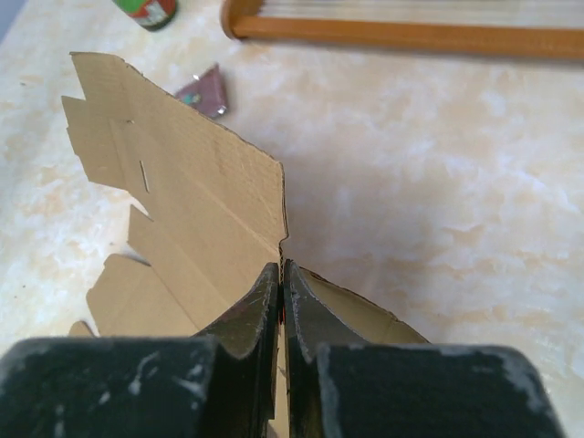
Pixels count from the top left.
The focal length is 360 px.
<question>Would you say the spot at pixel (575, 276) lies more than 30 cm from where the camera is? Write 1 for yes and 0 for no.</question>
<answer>0</answer>
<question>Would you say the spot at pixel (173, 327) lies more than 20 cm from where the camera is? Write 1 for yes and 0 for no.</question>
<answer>1</answer>
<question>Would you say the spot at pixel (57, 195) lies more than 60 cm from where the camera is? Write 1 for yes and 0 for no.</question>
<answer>0</answer>
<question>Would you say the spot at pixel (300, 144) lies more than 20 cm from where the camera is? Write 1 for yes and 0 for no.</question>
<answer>1</answer>
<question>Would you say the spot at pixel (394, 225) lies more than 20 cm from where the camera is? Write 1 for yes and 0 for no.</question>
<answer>1</answer>
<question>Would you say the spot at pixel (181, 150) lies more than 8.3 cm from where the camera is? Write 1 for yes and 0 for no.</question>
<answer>1</answer>
